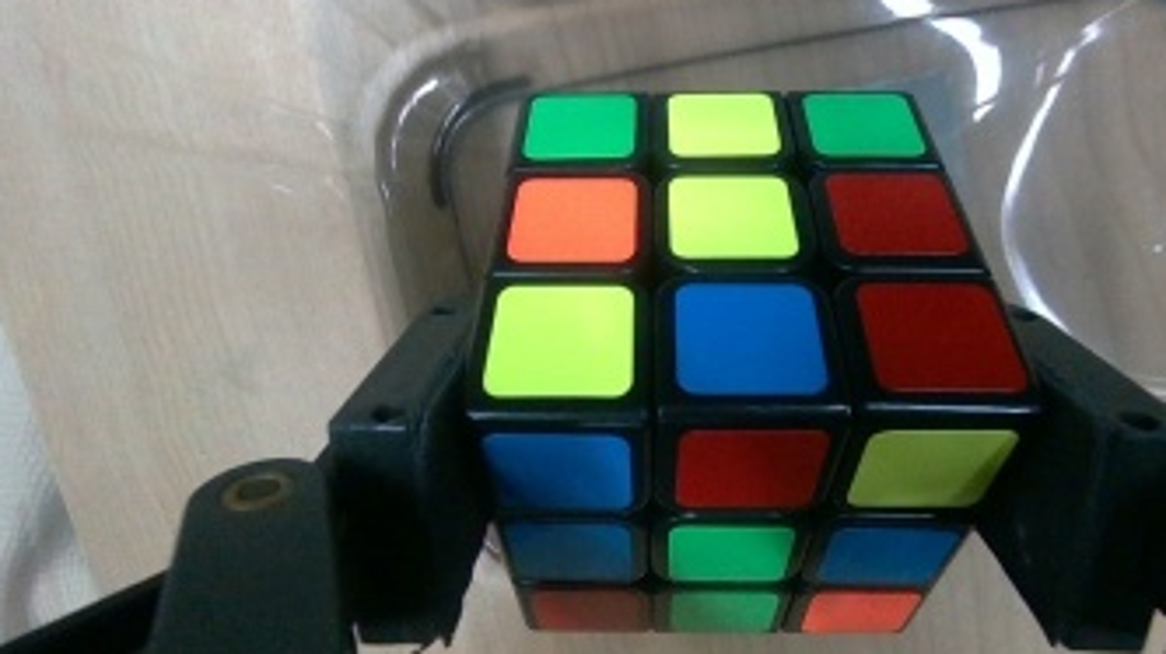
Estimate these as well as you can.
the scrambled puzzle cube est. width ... 5.6 centimetres.
